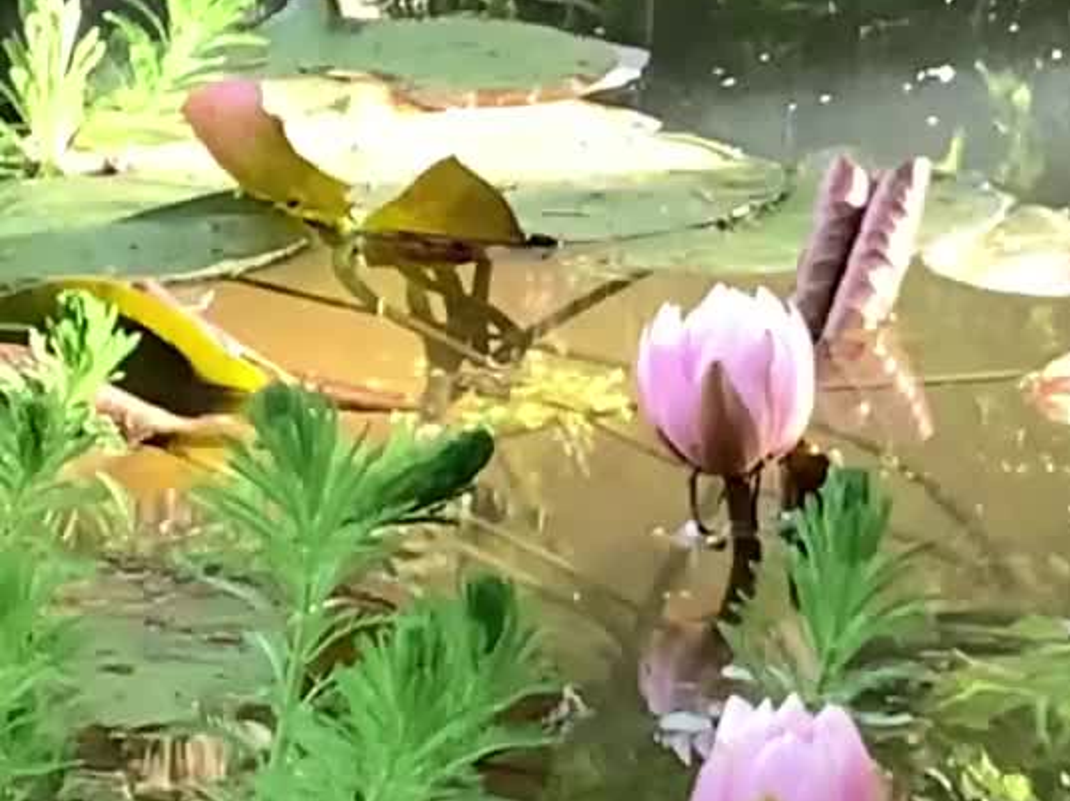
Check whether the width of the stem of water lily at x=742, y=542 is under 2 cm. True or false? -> true
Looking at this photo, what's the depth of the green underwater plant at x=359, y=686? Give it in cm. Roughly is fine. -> 124 cm
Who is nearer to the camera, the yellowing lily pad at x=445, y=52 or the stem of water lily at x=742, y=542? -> the stem of water lily
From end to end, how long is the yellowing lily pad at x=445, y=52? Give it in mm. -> 162 mm
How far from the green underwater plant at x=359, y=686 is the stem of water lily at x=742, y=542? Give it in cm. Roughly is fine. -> 26 cm
